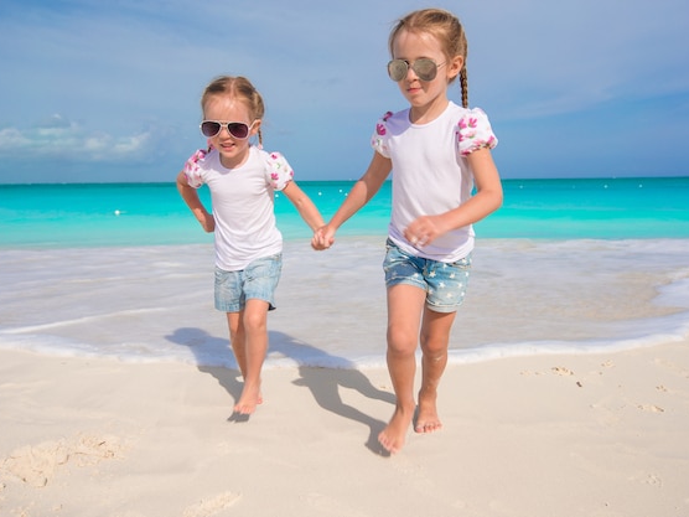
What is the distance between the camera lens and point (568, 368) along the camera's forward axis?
12.5 feet

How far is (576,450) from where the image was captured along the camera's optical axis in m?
2.74

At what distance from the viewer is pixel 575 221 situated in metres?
20.4

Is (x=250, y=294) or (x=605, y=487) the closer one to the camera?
(x=605, y=487)

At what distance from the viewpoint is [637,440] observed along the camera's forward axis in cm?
283

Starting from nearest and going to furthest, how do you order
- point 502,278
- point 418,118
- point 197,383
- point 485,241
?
1. point 418,118
2. point 197,383
3. point 502,278
4. point 485,241

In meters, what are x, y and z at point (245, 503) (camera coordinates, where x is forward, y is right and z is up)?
(2.32, -0.38, -0.94)

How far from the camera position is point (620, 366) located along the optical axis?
3835 mm

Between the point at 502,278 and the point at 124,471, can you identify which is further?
the point at 502,278

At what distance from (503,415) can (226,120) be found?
213cm

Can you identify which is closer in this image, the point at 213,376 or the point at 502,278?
the point at 213,376

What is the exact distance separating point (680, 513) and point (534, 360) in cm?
175

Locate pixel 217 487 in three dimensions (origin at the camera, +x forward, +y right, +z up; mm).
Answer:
(2432, -511, -922)

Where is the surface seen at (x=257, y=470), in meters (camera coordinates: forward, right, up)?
(2.57, -0.37, -0.90)

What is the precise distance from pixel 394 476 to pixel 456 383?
1.16 m

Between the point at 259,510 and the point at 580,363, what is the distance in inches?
96.2

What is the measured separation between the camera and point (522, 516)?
2247mm

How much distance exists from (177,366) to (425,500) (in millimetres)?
2144

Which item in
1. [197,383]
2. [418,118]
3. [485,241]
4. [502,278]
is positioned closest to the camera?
[418,118]

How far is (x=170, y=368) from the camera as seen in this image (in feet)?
12.8

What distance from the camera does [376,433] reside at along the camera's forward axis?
299 cm

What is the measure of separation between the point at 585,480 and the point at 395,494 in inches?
30.7

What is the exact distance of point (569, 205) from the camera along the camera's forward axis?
1203 inches
